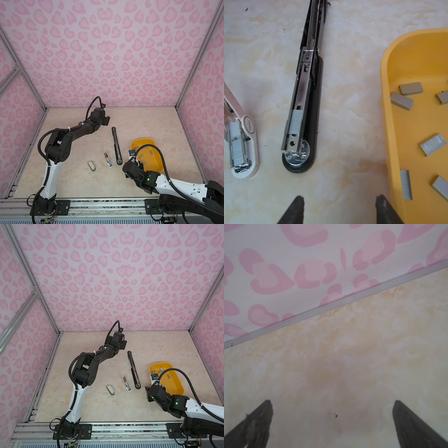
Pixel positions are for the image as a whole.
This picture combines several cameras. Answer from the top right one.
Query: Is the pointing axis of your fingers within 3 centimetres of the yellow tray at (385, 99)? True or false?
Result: false
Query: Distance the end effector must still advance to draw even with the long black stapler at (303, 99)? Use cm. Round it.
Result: 10 centimetres
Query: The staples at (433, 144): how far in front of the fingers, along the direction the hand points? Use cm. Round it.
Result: 7 centimetres
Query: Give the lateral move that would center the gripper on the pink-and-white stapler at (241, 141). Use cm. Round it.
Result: left 11 centimetres
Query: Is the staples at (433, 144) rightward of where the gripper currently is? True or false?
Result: true
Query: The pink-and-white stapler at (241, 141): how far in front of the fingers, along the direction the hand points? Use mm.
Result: 78 millimetres
